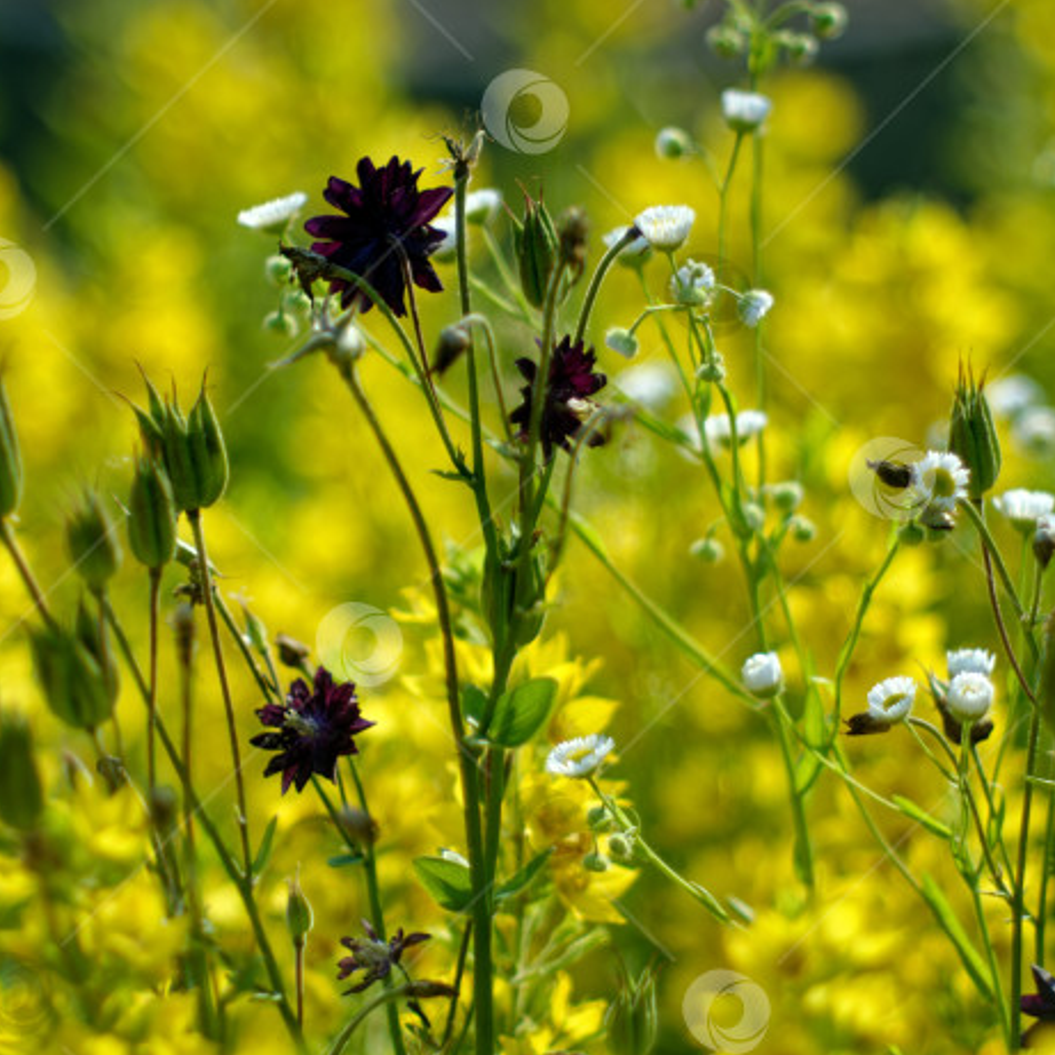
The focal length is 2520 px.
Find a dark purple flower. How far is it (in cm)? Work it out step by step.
Pixel: (381, 232)
Edges: (369, 307), (390, 159)
Size in the image = √((390 − 369)² + (307 − 159)²) = 149 px
Actual size ≈ 3.1 cm
Depth = focal length × actual size ÷ size in the image = 2520 × 3.1 ÷ 149 = 52.4 cm
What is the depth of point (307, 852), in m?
0.616
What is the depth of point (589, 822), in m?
0.540
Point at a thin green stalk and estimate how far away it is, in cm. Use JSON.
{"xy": [463, 749], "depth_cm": 50.5}
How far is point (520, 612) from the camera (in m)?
0.506
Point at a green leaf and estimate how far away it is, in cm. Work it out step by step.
Pixel: (957, 934)
Edges: (923, 875), (994, 998)
Size in the image = √((994 − 923)² + (998 − 875)²) = 142 px
Actual size ≈ 3.0 cm
Depth = focal length × actual size ÷ size in the image = 2520 × 3.0 ÷ 142 = 53.2 cm
